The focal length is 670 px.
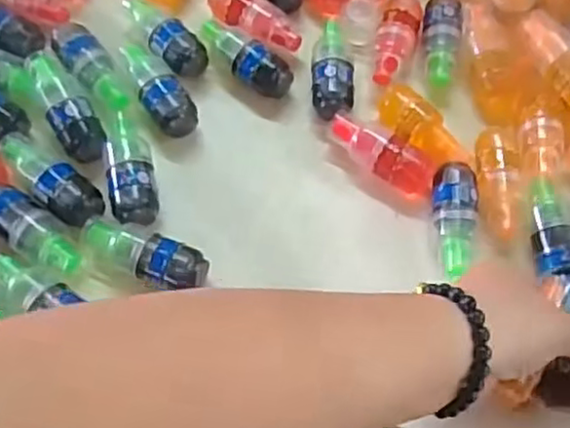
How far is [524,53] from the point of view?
1.537 ft

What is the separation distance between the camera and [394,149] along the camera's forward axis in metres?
0.44

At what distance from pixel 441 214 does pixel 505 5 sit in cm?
16.9

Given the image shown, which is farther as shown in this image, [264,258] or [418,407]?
[264,258]

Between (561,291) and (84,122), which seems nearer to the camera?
(561,291)

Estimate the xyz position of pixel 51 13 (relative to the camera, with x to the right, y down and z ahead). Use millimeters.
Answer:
(-167, -144, 499)

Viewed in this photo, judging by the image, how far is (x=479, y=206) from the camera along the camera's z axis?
43.4cm

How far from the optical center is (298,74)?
0.50 meters

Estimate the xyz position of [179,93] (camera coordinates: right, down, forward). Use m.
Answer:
(-0.071, -0.083, 0.467)

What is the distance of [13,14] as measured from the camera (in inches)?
19.57

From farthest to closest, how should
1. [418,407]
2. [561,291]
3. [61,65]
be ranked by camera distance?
[61,65] > [561,291] > [418,407]

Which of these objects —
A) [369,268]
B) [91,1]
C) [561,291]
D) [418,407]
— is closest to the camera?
[418,407]

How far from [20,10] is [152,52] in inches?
3.97

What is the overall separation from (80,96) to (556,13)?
358 millimetres

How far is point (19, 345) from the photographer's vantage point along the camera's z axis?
0.20 m

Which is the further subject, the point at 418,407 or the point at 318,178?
the point at 318,178

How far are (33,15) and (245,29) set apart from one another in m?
0.15

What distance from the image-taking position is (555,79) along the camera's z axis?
452 mm

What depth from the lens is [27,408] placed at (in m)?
0.19

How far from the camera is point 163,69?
47.9 cm

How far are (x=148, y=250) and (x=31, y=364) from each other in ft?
0.72

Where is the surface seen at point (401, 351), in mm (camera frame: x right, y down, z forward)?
(51, 60, 288)

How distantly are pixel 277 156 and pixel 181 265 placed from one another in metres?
0.11
